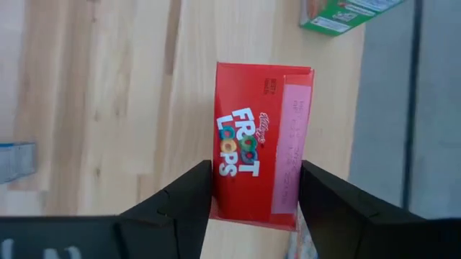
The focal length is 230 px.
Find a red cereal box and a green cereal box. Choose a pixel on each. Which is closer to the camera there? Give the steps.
Red cereal box: pixel (263, 94), depth ≈ 8.7 cm
Green cereal box: pixel (330, 16), depth ≈ 20.5 cm
Comparison: 8.7 < 20.5
Answer: red cereal box
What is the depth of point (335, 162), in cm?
24.8
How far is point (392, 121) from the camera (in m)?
1.51
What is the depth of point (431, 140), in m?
1.60
